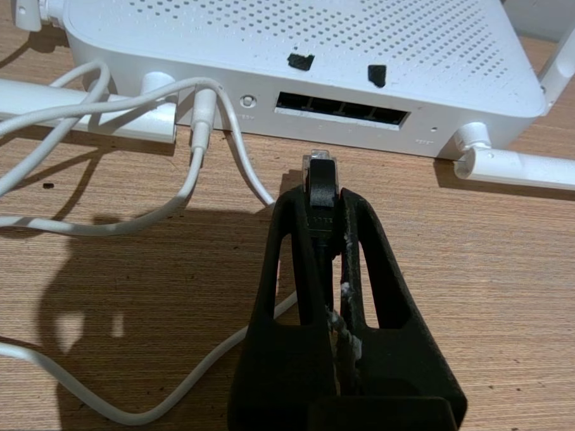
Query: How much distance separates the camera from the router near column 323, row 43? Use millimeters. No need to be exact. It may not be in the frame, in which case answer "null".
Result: 167 mm
